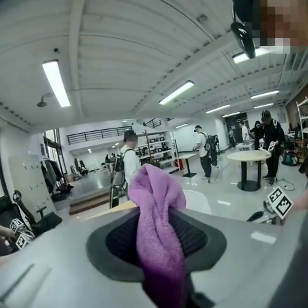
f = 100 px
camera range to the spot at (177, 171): 4.23m
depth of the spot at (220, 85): 2.63m
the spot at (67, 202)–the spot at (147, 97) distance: 4.23m
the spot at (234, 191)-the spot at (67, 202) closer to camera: The spot at (234, 191)
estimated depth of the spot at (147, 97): 2.87m
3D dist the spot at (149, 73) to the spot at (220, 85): 2.55m
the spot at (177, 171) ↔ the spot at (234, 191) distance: 2.58m
